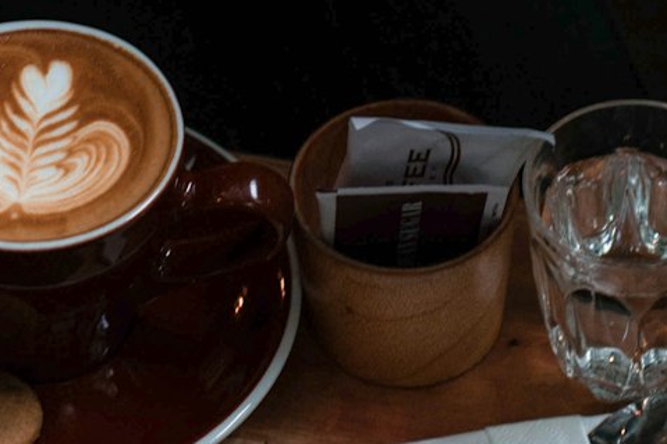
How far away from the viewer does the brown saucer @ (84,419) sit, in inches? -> I'd estimate 39.0 inches.
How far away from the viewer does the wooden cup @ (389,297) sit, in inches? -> I'd estimate 38.2 inches.
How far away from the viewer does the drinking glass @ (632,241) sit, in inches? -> I'd estimate 40.9 inches.
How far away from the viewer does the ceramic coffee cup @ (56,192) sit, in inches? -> I'd estimate 37.8 inches.
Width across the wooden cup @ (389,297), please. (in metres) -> Approximately 0.068 metres.
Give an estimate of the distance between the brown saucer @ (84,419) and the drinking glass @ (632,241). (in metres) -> ~0.182 metres
